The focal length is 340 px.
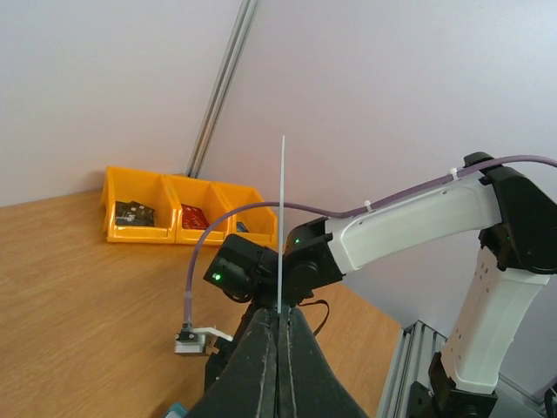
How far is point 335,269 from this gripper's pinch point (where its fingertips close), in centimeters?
29.6

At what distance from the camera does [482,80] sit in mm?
646

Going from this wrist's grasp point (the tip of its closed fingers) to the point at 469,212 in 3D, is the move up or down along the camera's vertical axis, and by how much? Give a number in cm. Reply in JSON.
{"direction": "up", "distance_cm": 2.7}

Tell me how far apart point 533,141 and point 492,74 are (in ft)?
0.48

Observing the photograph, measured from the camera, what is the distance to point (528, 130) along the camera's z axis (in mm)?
631

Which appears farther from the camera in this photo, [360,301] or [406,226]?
[360,301]

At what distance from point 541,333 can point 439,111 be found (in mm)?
494

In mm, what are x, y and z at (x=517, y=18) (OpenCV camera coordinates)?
(432, -335, 604)

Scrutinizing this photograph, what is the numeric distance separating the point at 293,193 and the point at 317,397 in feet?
2.73

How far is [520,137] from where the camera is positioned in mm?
640

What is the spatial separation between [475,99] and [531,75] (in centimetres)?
9.2

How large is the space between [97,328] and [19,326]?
0.09m

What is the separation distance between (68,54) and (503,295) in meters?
0.71

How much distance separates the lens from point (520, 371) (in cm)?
72.0

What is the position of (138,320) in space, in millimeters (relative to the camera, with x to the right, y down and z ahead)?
(-206, 172, 509)

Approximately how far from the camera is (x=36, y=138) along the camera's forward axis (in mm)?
577

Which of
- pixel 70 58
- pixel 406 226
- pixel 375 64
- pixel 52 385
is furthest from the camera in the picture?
pixel 375 64

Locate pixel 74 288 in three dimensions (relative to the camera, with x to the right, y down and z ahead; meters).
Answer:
(-0.304, 0.124, 0.510)

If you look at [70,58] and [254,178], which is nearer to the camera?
[70,58]

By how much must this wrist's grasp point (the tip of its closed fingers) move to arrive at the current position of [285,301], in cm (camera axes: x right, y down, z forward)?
(1.0, 8.0, 31.3)

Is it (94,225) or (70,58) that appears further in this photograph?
(94,225)

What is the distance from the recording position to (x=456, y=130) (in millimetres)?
686

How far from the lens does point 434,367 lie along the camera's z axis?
50.7 cm

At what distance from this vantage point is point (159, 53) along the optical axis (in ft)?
2.28

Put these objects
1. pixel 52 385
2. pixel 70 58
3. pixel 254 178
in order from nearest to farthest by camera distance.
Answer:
pixel 52 385 → pixel 70 58 → pixel 254 178

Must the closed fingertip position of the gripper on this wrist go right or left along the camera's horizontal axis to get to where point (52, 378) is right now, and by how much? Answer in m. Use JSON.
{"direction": "left", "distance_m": 0.262}

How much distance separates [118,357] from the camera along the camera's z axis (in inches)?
17.65
